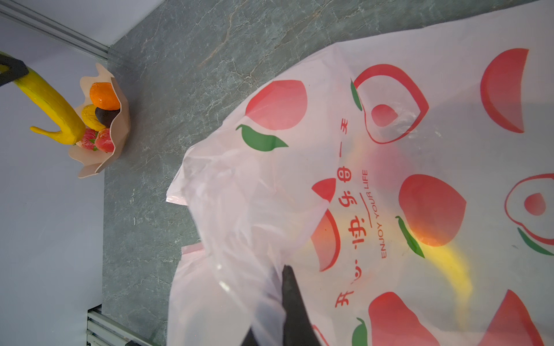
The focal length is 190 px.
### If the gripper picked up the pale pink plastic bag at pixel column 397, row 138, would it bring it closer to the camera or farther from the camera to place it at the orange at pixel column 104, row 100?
farther

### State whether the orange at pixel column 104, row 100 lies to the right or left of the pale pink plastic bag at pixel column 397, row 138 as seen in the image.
left

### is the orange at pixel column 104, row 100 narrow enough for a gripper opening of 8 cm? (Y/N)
Y.

